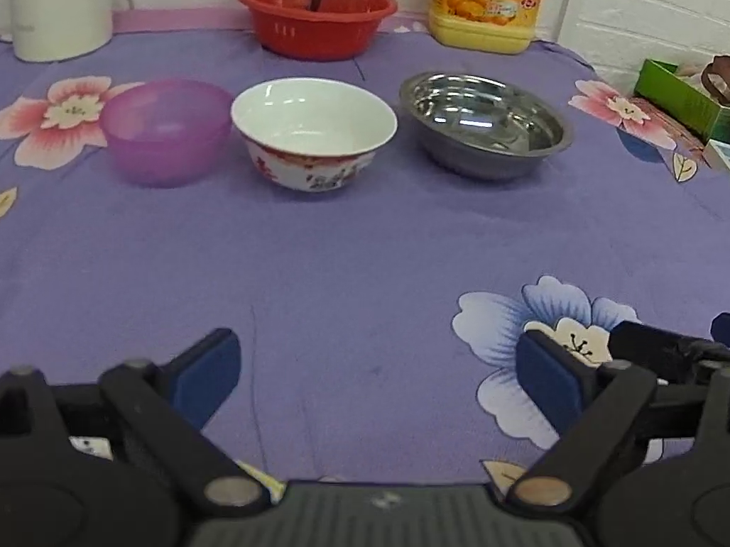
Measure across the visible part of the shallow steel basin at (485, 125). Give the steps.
Real size ≈ 12.7 cm
Edges: (399, 103), (558, 152)
Apparent size = sqrt((558 - 399)^2 + (152 - 103)^2) = 166 px
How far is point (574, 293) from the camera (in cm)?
32.8
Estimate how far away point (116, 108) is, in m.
0.346
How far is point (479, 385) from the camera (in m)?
0.260
